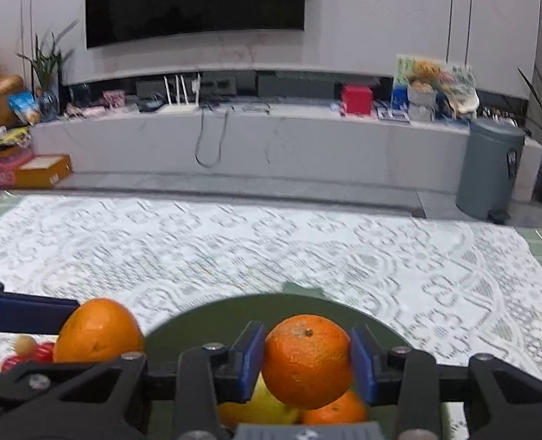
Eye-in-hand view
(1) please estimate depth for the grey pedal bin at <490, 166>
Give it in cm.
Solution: 133.0
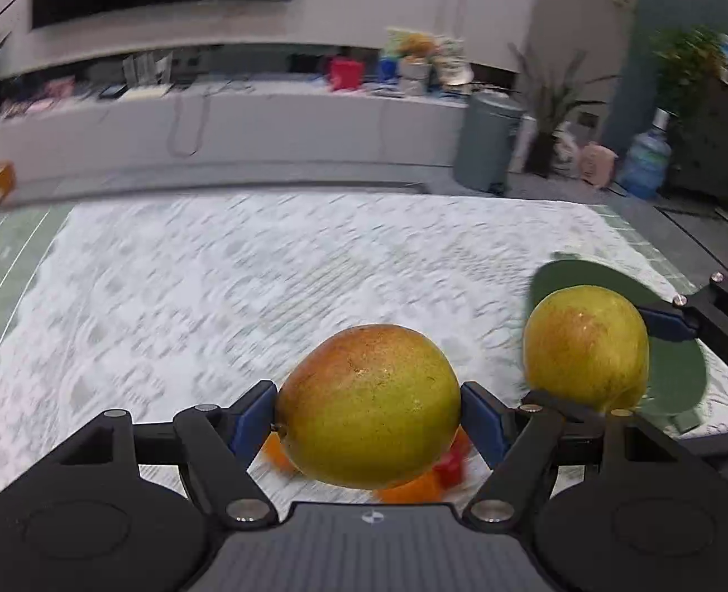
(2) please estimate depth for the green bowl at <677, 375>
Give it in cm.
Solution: 32.0
